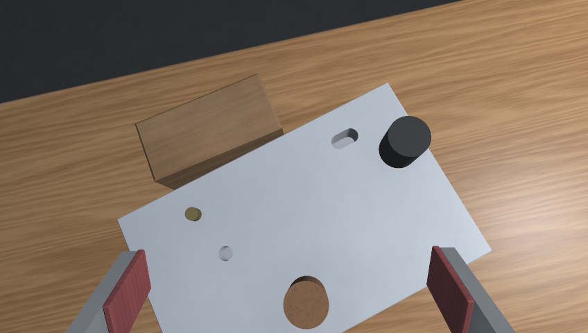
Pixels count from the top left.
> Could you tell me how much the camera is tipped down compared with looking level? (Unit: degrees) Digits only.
77
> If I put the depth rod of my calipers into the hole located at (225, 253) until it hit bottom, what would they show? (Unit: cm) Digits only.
1.3
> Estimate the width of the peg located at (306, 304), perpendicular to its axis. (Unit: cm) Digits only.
2.0
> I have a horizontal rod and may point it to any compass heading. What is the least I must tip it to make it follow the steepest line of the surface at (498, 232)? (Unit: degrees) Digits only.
0
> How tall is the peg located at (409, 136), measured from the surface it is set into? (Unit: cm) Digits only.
2.6
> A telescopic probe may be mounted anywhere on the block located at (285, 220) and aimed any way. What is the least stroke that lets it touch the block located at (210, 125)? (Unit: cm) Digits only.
0.5
